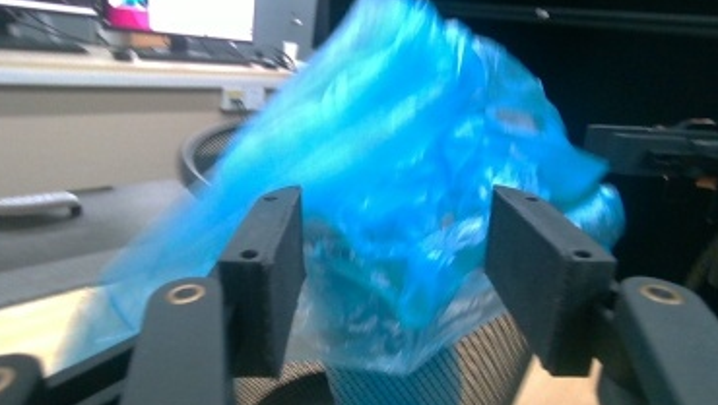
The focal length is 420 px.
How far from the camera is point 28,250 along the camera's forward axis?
5.092 ft

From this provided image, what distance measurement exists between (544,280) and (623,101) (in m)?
1.197

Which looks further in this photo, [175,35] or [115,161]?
[175,35]

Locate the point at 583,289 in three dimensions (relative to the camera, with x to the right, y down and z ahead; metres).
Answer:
(0.038, 0.015, 0.072)

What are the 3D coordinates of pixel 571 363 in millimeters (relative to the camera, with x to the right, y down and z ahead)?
(38, 29, 76)

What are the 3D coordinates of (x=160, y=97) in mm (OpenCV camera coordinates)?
(-681, -359, 1424)

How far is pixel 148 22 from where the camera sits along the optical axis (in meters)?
1.628

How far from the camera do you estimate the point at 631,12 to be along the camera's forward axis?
101.4cm

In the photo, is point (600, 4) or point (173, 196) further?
point (173, 196)

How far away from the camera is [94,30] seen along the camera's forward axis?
65.00 inches

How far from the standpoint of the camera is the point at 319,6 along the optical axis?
226.2 cm

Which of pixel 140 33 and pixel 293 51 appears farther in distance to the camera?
pixel 293 51

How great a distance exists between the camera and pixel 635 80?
103.1 centimetres

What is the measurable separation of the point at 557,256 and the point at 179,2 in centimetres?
194.2

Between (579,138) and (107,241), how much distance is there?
1.730 m

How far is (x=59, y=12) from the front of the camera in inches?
57.77

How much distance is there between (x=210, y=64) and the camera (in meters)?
1.623

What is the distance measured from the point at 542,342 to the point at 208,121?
1.636 metres

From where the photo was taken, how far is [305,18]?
4.699 meters

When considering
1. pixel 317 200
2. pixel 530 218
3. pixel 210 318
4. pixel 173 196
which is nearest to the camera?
pixel 210 318

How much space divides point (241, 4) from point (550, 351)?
203.4 centimetres

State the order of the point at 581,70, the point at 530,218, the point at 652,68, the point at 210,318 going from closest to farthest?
1. the point at 210,318
2. the point at 530,218
3. the point at 652,68
4. the point at 581,70

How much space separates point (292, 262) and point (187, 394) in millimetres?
44
